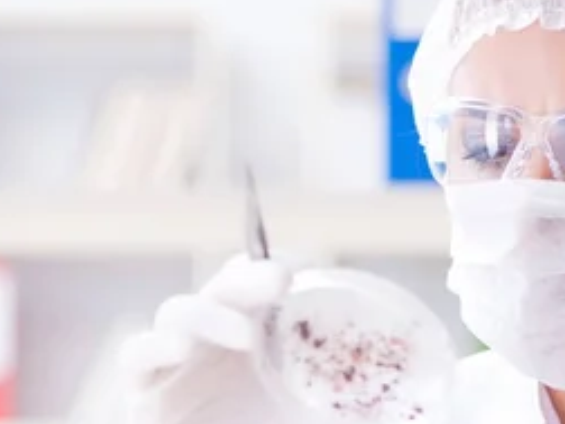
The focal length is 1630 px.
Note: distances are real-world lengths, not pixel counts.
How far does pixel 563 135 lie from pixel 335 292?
0.31 meters

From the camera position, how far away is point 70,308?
3.98 m

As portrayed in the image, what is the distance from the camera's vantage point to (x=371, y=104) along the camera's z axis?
3989 mm

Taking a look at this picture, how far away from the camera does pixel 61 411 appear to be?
13.1 feet

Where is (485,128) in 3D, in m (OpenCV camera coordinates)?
(0.16, -0.06, 1.27)

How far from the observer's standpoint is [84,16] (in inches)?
150

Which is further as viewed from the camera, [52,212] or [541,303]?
[52,212]

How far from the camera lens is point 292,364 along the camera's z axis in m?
1.02

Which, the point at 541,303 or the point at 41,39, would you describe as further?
the point at 41,39

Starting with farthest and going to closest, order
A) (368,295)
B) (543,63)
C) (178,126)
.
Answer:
(178,126), (543,63), (368,295)

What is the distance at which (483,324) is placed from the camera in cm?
129

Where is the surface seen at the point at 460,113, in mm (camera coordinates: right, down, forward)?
(141, -78, 1290)

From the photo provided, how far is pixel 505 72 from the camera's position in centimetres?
128

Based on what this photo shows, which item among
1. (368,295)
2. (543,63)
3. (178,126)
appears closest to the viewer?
(368,295)

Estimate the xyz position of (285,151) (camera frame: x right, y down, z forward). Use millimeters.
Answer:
(9, -148, 4012)

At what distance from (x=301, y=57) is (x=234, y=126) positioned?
0.24 metres

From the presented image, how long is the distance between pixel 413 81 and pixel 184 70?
102 inches

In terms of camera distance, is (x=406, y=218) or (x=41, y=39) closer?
(x=406, y=218)

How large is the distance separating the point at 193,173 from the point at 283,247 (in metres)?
1.85

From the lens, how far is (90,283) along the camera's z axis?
3983 mm

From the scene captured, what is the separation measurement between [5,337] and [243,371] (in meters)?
2.82

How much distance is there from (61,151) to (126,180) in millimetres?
456

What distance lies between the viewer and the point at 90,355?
397 centimetres
